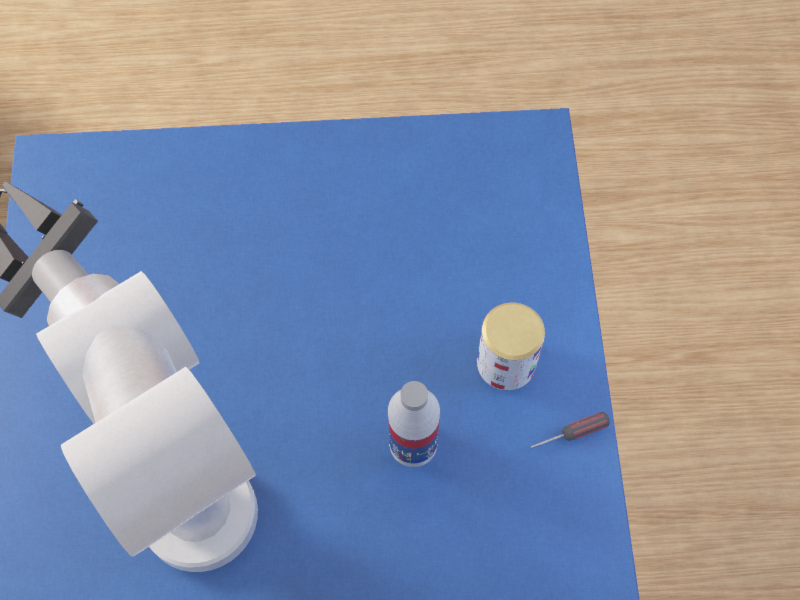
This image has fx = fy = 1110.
Of the two, the screwdriver at (581, 428) and the spot at pixel (213, 430), which is closest to the camera? The spot at pixel (213, 430) is nearer the lens.
I want to know how far the bottle at (413, 424) is from the camera. Its depth is about 123cm.
Where along the depth axis is the can at (510, 346), counting from the camera? Looks like 130cm.
Given 300cm, is the spot at pixel (29, 435) nearer the camera than that? Return a boolean. True
